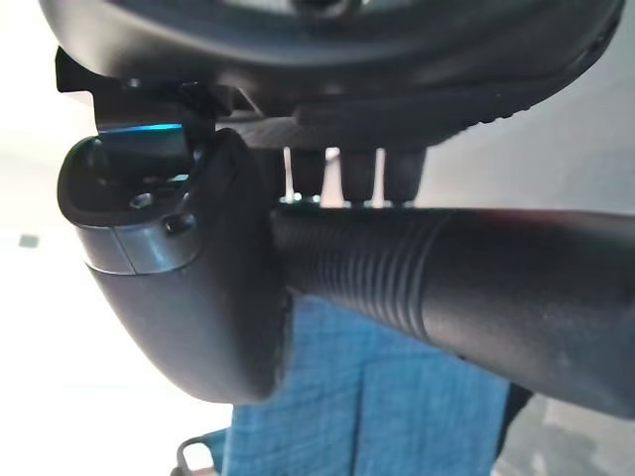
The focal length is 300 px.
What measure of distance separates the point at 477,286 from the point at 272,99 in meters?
0.059

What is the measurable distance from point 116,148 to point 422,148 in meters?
0.094

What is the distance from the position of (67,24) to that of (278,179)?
3.28 inches

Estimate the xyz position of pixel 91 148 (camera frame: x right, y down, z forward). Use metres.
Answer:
(-0.045, -0.020, 0.060)

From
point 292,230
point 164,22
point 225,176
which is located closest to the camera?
point 164,22

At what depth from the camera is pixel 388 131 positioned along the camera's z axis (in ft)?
0.257

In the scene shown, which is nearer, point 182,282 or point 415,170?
point 182,282

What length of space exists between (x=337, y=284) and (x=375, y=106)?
0.151ft

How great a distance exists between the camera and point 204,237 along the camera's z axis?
63 mm

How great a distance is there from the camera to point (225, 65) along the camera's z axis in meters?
0.052

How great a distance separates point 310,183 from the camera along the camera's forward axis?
0.129 meters

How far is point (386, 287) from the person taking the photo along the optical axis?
75 millimetres

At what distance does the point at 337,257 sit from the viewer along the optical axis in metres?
0.083

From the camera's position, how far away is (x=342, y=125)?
0.241ft

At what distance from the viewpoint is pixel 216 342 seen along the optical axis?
2.92 inches

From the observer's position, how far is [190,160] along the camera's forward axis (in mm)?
62

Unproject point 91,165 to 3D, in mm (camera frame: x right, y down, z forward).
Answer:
(-45, -17, 60)

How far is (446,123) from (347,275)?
4.5 centimetres

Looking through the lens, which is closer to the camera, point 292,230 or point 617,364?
point 617,364

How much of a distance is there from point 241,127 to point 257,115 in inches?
0.44

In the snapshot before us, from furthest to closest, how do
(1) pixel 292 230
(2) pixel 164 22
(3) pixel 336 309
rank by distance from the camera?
(3) pixel 336 309 > (1) pixel 292 230 > (2) pixel 164 22

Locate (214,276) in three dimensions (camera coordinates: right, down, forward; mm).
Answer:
(-23, 6, 68)

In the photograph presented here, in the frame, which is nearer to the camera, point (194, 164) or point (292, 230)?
point (194, 164)
